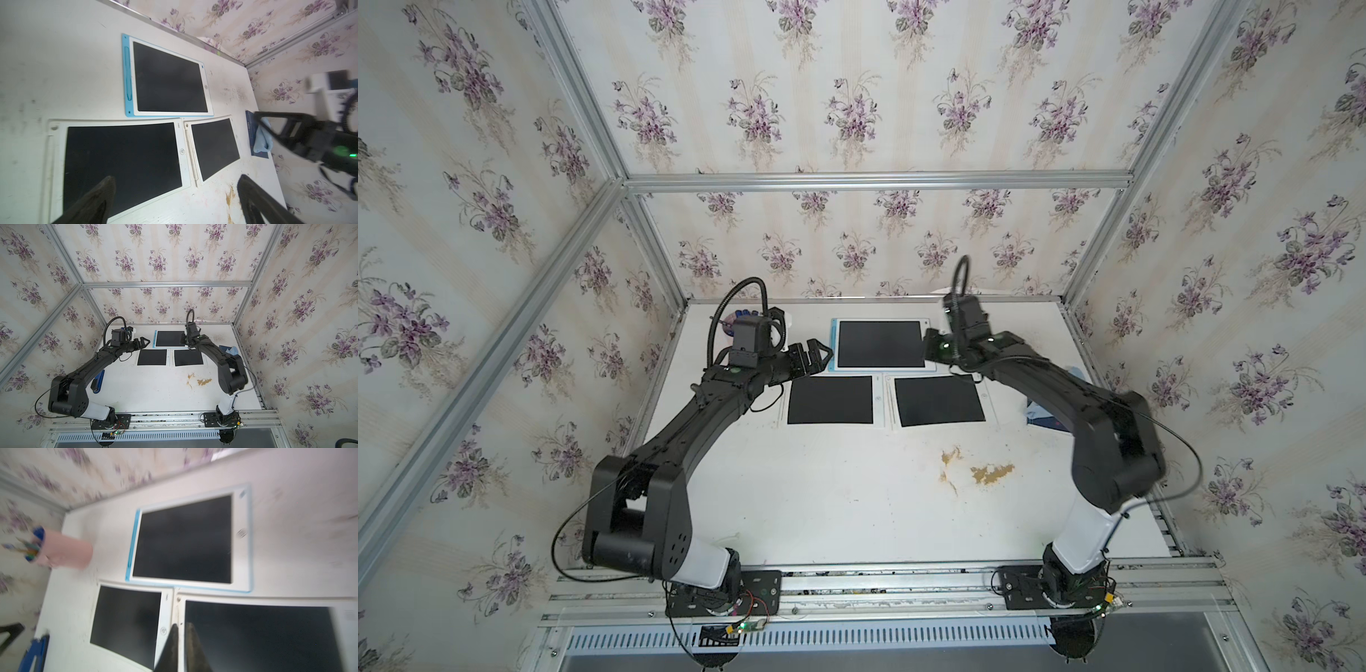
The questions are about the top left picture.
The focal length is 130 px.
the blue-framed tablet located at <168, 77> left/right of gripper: Left.
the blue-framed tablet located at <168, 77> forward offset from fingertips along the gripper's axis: 28.5 centimetres.
